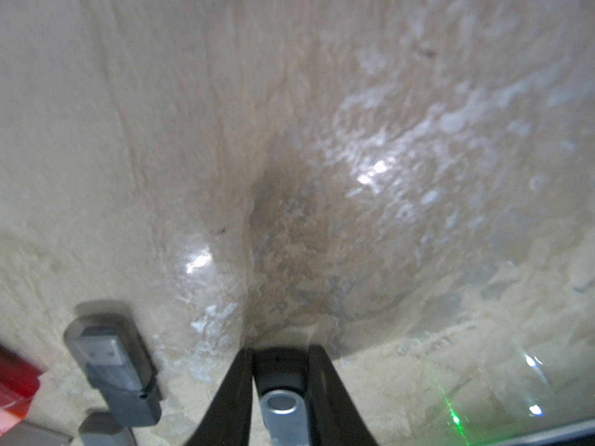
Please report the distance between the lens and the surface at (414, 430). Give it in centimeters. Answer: It's 13 centimeters away.
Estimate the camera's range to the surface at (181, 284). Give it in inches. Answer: It's about 3 inches away.
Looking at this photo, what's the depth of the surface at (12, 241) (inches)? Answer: Depth: 3 inches.
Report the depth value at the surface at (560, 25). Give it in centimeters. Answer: About 5 centimeters.
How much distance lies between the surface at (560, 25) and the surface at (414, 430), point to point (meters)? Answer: ~0.15 meters
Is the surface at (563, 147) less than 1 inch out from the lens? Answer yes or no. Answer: no
